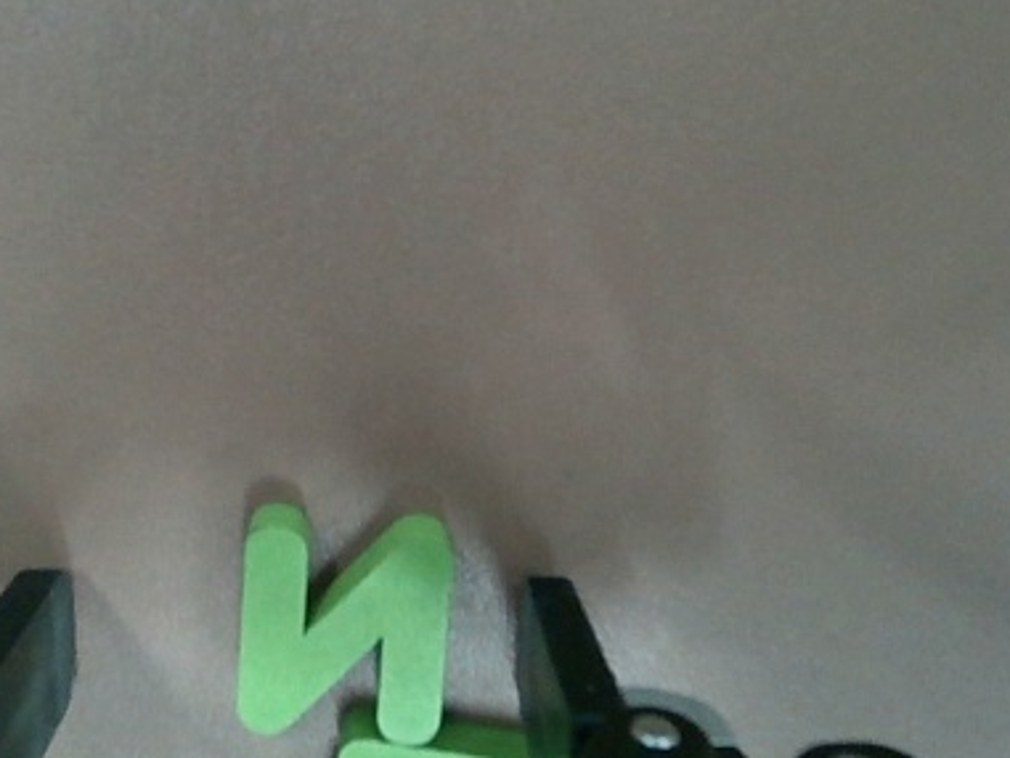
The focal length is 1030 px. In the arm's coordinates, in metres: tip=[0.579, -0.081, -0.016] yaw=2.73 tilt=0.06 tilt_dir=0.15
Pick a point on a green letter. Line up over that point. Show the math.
Green letter: pixel (388, 602)
Where the gripper would land: (293, 646)
Offset right in the image ≈ 0.016 m
Offset up in the image ≈ 0.016 m
Image right, in the arm's axes = (cos(yaw), sin(yaw)) = (cos(2.73), sin(2.73)) = (-0.916, 0.400)
Image up, in the arm's axes = (-sin(yaw), cos(yaw)) = (-0.400, -0.916)
Move = offset right × image right + offset up × image up = 0.016 × (-0.916, 0.400) + 0.016 × (-0.400, -0.916) = (-0.021, -0.008) m
Target = tip + move = (0.579, -0.081) + (-0.021, -0.008) = (0.558, -0.089) m
Distance to move = √((-0.021)² + (-0.008)²) = 0.022 m
Already lined up (within 0.02 m)? 0.022 ≥ 0.02, so no
